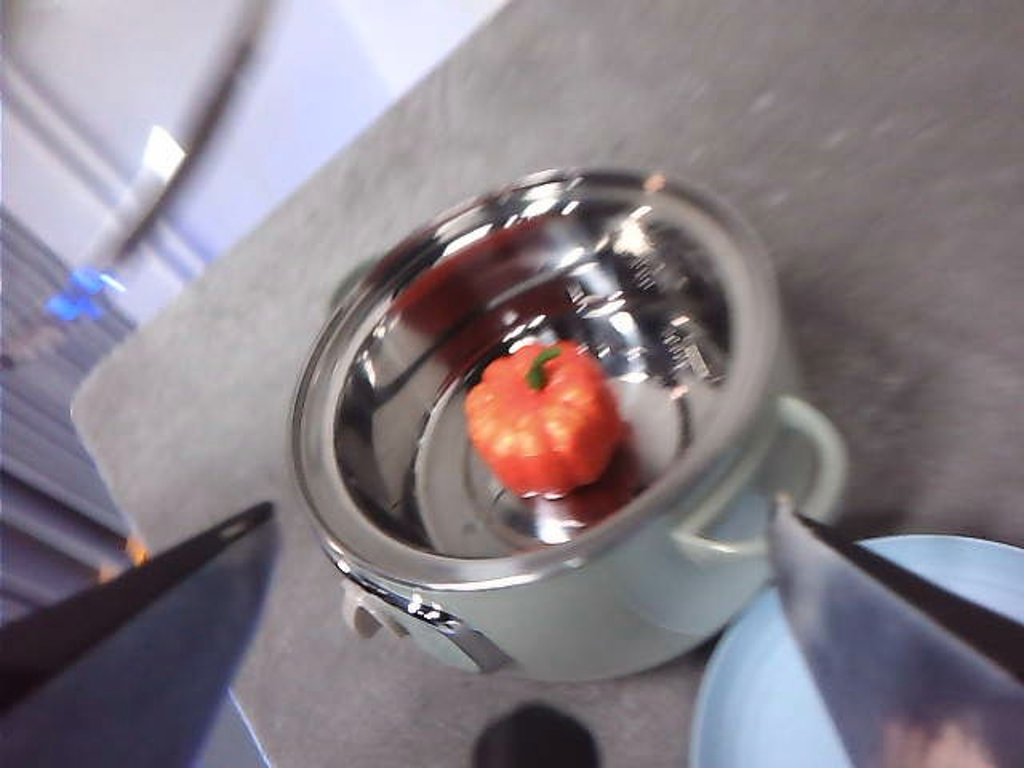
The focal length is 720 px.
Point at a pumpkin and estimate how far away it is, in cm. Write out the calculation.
Pixel: (544, 420)
Edge pixels: (510, 355), (577, 490)
Size in the image = √((577 − 510)² + (490 − 355)²) = 151 px
Physical size ≈ 7.8 cm
Distance from the camera = focal length × physical size ÷ size in the image = 720 × 7.8 ÷ 151 = 37.2 cm
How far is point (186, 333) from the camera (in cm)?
71.5
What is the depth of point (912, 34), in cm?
54.9
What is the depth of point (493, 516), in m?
0.403
